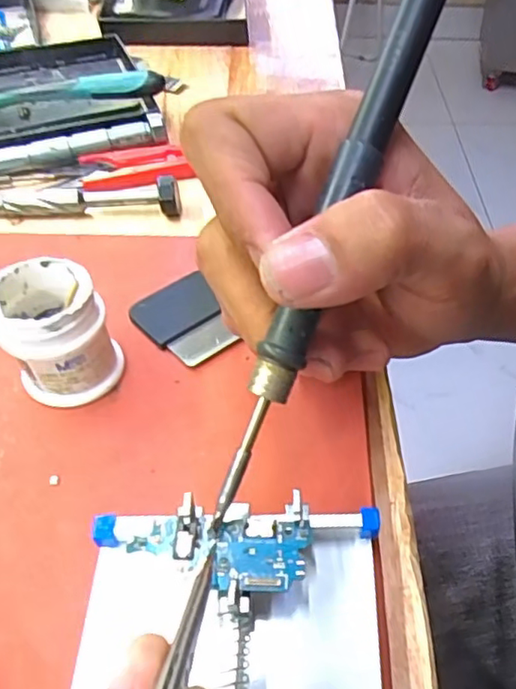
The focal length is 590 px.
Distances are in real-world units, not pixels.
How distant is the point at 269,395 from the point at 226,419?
2.24 inches

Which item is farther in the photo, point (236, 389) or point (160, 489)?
point (236, 389)

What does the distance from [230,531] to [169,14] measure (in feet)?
1.233

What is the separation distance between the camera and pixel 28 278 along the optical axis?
0.711 feet

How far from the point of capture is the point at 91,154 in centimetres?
32.9

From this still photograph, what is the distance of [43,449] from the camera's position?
209 mm

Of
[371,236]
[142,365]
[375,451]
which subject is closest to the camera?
[371,236]

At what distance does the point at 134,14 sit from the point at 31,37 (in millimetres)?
78

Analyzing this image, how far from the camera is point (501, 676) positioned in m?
0.284

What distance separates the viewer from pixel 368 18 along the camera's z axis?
1.789 metres

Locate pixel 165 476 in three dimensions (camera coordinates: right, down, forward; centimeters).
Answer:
(-3.0, 4.4, 19.9)

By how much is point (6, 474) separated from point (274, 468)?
0.086 metres

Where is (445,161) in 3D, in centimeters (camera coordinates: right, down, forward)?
(54.7, -52.1, 171.9)

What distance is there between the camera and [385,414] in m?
0.218

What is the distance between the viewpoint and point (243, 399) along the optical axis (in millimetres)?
216

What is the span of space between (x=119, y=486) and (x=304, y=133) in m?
0.122

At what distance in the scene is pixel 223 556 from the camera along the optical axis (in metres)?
0.159

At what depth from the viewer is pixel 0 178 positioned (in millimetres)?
321

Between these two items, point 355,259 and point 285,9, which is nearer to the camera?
point 355,259

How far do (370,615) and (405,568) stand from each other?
0.95 inches

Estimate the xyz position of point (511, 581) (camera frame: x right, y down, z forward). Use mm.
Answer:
(134, 125, 287)

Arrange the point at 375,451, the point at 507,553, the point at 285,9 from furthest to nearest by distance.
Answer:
1. the point at 285,9
2. the point at 507,553
3. the point at 375,451

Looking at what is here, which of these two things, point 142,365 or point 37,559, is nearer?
point 37,559
